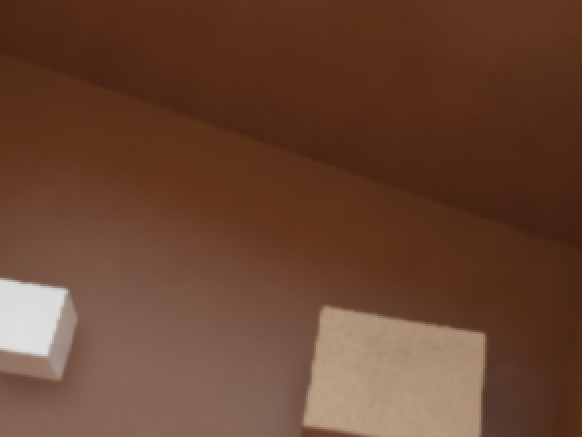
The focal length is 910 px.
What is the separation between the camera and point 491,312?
0.443 metres

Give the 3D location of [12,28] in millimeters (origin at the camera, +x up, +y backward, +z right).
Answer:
(101, -487, -148)

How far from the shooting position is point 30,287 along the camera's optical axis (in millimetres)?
407

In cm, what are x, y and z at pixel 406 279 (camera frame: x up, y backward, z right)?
(-3.0, -45.0, 5.7)

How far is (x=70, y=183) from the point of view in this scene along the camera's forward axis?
471 millimetres

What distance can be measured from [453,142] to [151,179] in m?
0.157

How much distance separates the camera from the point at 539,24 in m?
0.348

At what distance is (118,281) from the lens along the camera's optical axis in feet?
1.458

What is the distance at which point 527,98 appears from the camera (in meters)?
0.384

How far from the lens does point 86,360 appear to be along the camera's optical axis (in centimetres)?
42.4

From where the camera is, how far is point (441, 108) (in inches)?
16.13
